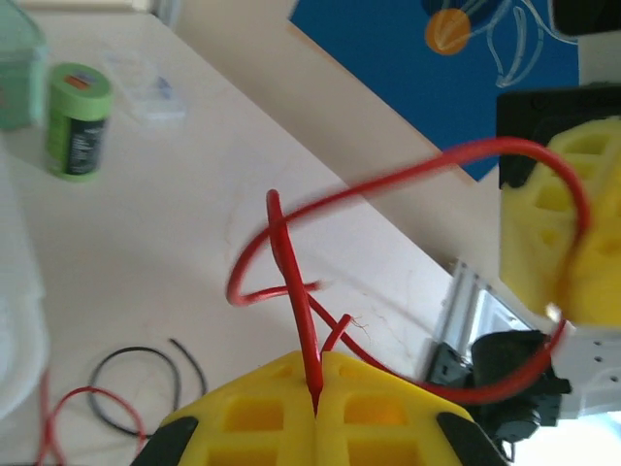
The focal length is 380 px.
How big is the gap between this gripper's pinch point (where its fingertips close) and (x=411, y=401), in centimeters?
3.1

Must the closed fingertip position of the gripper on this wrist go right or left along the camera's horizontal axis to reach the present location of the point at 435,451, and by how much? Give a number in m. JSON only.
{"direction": "right", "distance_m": 0.016}

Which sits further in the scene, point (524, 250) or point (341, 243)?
point (341, 243)

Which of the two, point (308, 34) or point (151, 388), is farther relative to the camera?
point (308, 34)

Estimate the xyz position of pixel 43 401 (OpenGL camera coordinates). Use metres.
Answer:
(-0.191, -0.120, -0.269)

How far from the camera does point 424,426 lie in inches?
2.38

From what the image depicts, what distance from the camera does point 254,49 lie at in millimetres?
689

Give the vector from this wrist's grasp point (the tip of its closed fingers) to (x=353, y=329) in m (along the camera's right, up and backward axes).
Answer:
(0.049, -0.082, -0.365)

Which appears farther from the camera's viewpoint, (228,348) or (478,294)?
(478,294)

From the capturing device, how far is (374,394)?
71 millimetres

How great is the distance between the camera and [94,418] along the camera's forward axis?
27.8 centimetres

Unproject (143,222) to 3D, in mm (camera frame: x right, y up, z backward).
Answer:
(-178, 10, -402)

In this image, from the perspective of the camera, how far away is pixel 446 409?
6.5 cm

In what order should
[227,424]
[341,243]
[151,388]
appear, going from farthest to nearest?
[341,243]
[151,388]
[227,424]

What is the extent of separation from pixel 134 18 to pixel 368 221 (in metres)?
0.520

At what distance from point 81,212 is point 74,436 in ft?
0.673

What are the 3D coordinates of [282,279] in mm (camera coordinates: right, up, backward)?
(-34, -56, -462)

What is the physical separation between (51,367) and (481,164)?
0.597 m

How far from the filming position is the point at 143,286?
0.359m

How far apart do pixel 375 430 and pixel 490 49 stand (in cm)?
59.6

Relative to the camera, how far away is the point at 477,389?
36.0 centimetres

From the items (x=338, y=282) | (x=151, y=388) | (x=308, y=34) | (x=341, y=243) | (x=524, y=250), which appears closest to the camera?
(x=524, y=250)

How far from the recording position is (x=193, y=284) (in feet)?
1.273

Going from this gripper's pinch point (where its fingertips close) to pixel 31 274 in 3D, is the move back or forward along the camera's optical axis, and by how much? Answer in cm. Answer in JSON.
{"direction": "forward", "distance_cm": 12.6}

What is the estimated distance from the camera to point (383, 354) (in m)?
0.458

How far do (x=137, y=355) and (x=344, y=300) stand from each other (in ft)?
0.819

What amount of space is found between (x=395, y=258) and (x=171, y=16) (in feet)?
2.024
